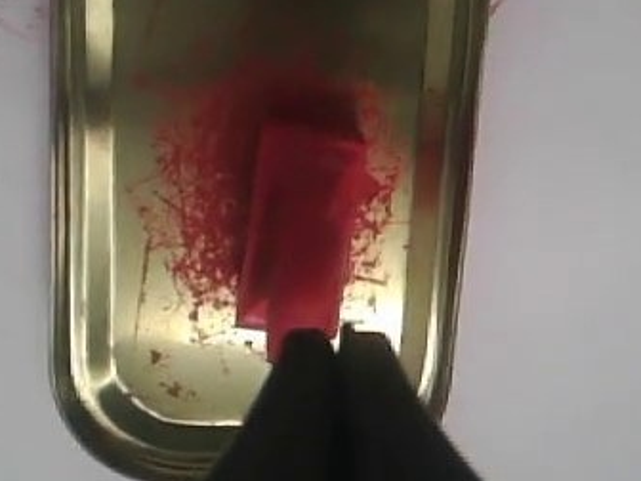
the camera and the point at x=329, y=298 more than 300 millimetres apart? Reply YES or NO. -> NO
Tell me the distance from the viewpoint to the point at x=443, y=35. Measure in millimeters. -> 190 millimetres
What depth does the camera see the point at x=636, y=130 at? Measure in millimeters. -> 199 millimetres
